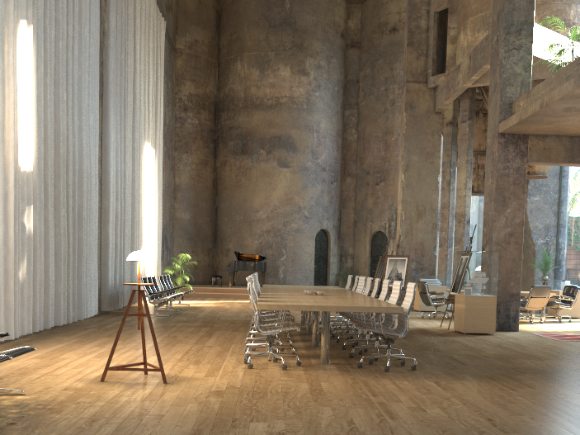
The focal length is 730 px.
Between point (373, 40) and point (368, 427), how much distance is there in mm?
25469

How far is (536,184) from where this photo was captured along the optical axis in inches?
818

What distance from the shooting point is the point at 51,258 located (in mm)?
11692

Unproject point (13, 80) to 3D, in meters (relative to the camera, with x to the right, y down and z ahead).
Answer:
(-3.61, -1.75, 10.01)

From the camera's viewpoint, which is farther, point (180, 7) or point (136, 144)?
point (180, 7)

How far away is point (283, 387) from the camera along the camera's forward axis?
689 centimetres

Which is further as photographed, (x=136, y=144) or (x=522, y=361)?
(x=136, y=144)

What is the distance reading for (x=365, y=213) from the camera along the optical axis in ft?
94.5

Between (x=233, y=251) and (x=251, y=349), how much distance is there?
15.8 metres

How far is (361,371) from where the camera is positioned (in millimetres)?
8055

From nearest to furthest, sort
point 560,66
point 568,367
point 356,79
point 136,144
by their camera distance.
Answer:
point 568,367 → point 560,66 → point 136,144 → point 356,79

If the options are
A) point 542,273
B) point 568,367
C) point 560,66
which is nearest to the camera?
point 568,367

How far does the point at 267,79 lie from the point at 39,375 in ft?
71.0

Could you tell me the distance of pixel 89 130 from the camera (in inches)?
560

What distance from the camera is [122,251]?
55.6 ft

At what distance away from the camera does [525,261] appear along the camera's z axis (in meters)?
21.4

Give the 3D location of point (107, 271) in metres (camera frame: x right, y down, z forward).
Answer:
(-3.93, 1.19, 15.82)

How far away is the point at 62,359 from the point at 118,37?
33.1ft

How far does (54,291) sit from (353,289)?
5419mm

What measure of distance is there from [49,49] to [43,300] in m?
3.89

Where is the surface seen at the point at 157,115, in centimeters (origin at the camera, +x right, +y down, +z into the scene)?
(-388, -294, 2227)

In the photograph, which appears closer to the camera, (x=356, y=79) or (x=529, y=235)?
(x=529, y=235)

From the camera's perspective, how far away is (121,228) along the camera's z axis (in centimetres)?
1697
